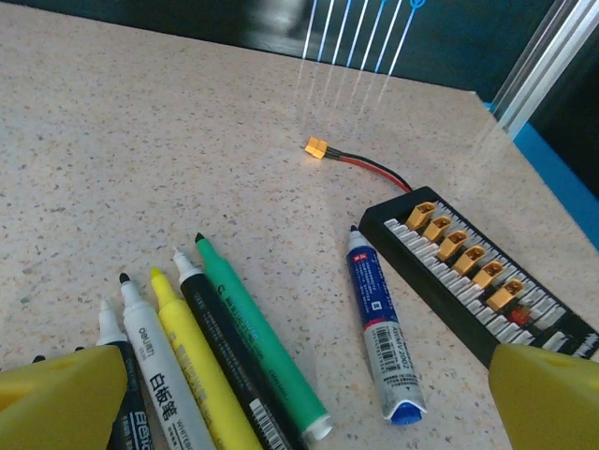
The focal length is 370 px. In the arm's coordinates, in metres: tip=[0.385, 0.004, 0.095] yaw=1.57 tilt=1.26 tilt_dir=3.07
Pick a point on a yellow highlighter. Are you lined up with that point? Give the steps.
Yellow highlighter: at (229, 428)
Going straight down, the gripper lands at: (269, 444)
Offset right in the picture ≈ -0.016 m
Offset up in the picture ≈ 0.006 m
Picture right, in the arm's axes = (cos(yaw), sin(yaw)) = (cos(1.57), sin(1.57)) = (0.001, 1.000)
Picture up, in the arm's axes = (-sin(yaw), cos(yaw)) = (-1.000, 0.001)
Move = offset right · picture right + offset up · picture up = -0.016 · (0.001, 1.000) + 0.006 · (-1.000, 0.001) = (-0.006, -0.016) m
New position = tip + move = (0.385, 0.004) + (-0.006, -0.016) = (0.379, -0.012) m
Length of the move = √((-0.006)² + (-0.016)²) = 0.017 m
Lined up (within 0.02 m)? 0.017 < 0.02, so yes
